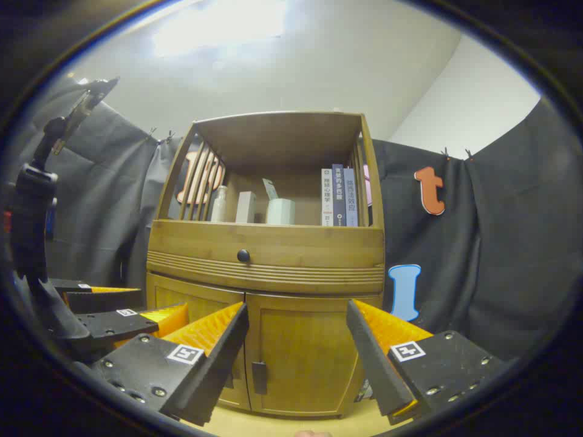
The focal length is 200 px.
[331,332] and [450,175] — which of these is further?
[450,175]

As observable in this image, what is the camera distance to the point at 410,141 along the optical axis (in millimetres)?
1858

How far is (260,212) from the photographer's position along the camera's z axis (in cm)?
78.5

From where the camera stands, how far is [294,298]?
1.074 ft

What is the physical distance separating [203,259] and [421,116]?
8.501 feet

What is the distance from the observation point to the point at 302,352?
0.998 feet

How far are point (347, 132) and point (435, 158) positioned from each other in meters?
0.686

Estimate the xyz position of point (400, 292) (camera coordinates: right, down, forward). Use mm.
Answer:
(456, 348, 669)

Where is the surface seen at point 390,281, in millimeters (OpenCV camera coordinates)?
(408, 293, 693)

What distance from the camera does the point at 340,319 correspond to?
12.40 inches

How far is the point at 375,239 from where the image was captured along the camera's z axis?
1.166ft

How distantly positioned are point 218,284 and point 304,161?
0.656 meters

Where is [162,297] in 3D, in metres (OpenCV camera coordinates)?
(-0.295, 0.199, 0.337)

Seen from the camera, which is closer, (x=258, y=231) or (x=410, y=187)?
(x=258, y=231)

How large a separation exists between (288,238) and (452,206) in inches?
35.82

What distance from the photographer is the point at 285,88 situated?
169.8 centimetres

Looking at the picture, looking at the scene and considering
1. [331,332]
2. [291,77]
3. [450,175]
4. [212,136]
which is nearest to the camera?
[331,332]

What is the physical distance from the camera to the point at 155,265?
35.5cm

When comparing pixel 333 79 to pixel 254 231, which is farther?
pixel 333 79

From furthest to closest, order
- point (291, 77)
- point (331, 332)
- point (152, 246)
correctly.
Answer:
1. point (291, 77)
2. point (152, 246)
3. point (331, 332)

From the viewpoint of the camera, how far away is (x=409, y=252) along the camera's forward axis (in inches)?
28.26

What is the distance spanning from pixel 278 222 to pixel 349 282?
11.06 inches

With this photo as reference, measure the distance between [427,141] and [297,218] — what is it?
183.1cm
